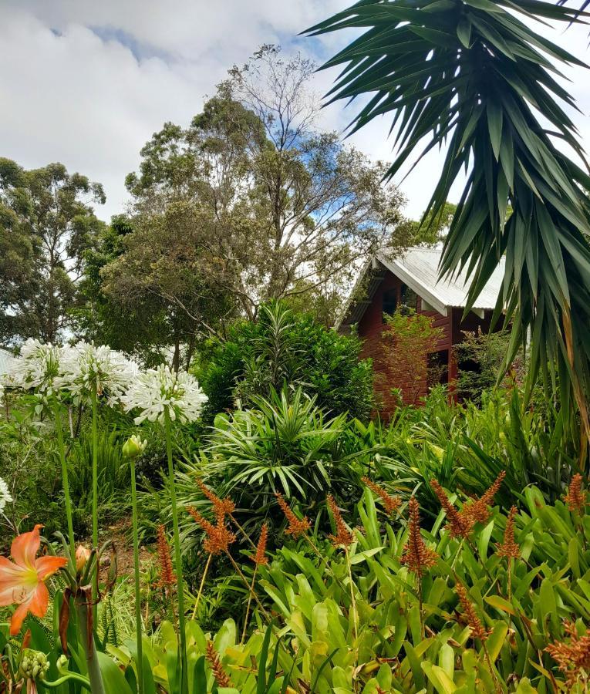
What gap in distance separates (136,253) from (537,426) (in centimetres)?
1436

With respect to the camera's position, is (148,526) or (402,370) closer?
(148,526)

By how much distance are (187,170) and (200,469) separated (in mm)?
13571

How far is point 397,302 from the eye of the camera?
605 inches

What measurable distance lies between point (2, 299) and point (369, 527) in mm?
26098

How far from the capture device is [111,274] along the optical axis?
16.2 metres

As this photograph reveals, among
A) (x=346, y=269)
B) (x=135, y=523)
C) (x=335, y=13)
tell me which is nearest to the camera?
(x=135, y=523)

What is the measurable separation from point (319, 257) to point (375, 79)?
1145 centimetres

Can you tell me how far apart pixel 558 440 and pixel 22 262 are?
25996 mm

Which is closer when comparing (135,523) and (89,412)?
(135,523)

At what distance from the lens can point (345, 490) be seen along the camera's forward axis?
3.68m

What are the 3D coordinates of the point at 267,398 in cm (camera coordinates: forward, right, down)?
(527, -30, 55)

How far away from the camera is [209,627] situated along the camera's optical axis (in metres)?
2.93

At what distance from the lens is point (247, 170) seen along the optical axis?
50.5 ft

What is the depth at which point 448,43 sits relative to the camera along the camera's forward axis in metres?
3.56

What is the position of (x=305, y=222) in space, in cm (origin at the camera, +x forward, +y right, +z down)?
(1570, 35, -401)

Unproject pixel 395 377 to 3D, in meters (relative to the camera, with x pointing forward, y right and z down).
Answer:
(12.81, 2.63, 0.80)

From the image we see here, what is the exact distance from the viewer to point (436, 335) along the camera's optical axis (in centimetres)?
1245

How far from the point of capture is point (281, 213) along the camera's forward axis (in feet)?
50.0

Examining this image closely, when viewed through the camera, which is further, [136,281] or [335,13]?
[136,281]

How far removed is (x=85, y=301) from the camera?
25875 mm

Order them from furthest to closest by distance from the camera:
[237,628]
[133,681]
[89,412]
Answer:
[89,412], [237,628], [133,681]

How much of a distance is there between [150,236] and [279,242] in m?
4.22
